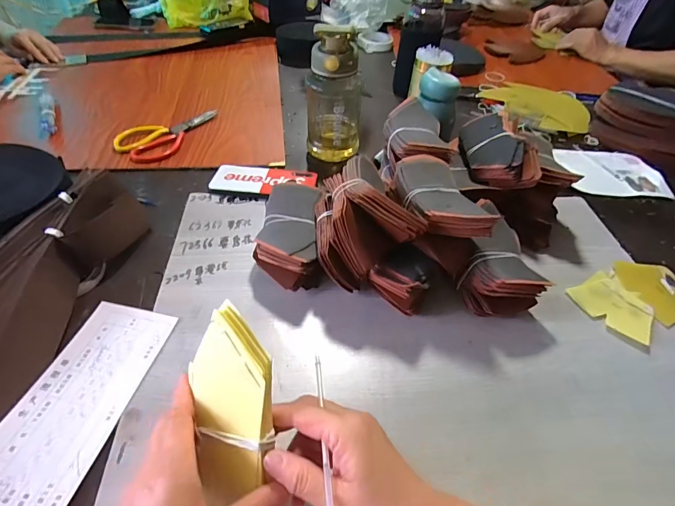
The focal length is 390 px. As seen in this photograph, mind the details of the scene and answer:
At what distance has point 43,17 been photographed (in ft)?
4.846

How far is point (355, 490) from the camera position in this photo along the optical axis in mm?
248

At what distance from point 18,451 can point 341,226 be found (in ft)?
1.141

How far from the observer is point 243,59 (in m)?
1.019

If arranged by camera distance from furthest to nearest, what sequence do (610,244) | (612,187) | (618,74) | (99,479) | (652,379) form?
(618,74), (612,187), (610,244), (652,379), (99,479)

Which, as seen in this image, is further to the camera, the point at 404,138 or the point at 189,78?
the point at 189,78

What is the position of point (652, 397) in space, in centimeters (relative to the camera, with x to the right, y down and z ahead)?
(32.6, 15.0, 40.6)

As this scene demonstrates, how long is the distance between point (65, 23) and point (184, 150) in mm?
913

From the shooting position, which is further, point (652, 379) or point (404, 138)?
point (404, 138)

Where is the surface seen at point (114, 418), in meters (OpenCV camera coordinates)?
(-0.205, 0.153, 0.361)

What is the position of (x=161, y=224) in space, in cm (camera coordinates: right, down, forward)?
(-25.0, -4.0, 55.7)

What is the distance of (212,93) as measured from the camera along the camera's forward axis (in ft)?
2.837

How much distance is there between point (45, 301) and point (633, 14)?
5.709 ft

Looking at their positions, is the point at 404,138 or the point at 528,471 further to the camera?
the point at 404,138

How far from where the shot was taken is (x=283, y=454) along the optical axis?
27.1 centimetres

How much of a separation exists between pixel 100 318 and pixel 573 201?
71.6 centimetres

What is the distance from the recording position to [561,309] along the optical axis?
486 mm

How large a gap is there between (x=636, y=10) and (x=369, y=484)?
5.488 ft

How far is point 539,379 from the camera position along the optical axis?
0.416 m

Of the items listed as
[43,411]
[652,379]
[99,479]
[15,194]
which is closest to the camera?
[99,479]

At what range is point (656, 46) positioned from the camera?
1199mm

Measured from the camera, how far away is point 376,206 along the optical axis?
403 mm

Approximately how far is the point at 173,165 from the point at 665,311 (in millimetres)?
747
